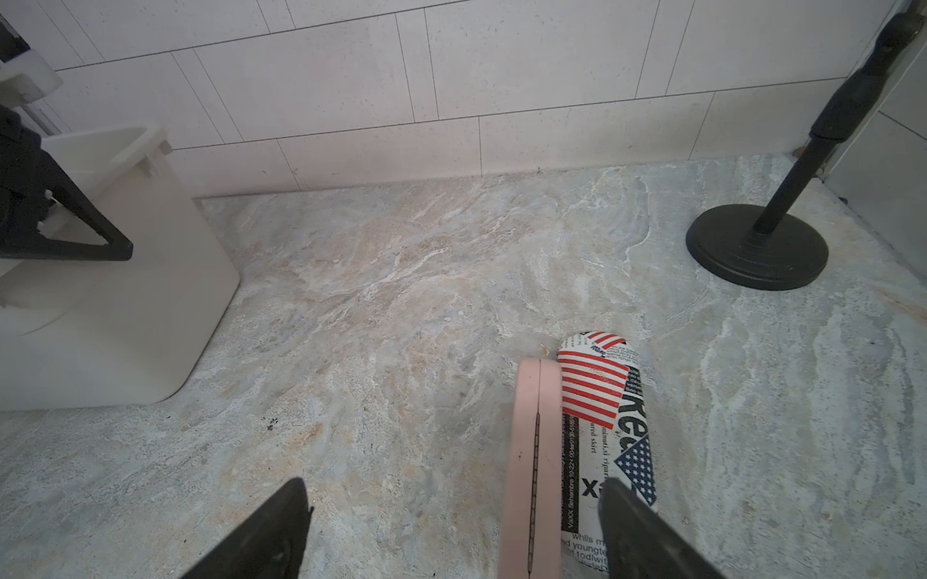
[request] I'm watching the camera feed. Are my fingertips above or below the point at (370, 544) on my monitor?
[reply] Above.
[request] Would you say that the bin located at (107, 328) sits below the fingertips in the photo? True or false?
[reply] False.
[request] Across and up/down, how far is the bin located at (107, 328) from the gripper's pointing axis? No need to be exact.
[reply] Left: 28 cm / down: 4 cm.
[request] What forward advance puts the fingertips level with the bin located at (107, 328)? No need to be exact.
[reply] 16 cm.
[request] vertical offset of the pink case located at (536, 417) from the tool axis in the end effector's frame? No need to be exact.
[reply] Down: 6 cm.
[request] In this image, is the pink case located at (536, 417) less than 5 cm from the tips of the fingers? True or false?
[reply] False.
